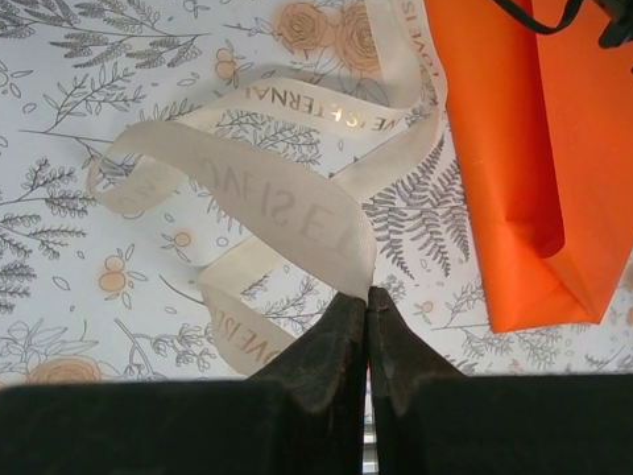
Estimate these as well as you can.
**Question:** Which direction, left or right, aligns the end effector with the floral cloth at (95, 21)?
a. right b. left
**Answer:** b

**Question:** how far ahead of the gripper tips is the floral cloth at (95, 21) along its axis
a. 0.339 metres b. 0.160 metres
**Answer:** b

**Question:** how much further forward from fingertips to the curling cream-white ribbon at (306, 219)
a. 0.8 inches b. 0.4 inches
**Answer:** a

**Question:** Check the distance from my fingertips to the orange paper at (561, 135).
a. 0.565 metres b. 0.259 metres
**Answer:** b

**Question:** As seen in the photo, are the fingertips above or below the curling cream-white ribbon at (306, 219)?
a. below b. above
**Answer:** a

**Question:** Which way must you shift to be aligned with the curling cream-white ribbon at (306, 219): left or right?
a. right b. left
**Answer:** b

